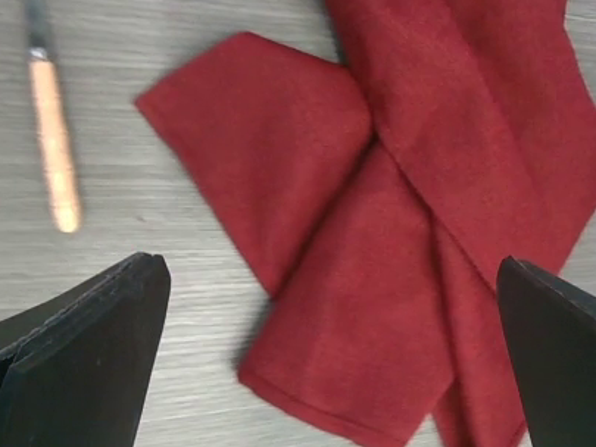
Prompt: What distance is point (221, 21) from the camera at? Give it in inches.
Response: 11.0in

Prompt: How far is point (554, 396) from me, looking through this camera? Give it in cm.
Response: 11.0cm

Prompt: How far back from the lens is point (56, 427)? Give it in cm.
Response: 9.6cm

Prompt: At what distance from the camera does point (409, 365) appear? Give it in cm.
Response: 31.6cm

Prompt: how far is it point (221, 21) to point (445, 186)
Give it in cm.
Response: 13.9cm

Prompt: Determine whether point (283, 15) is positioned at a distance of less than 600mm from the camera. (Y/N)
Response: Y

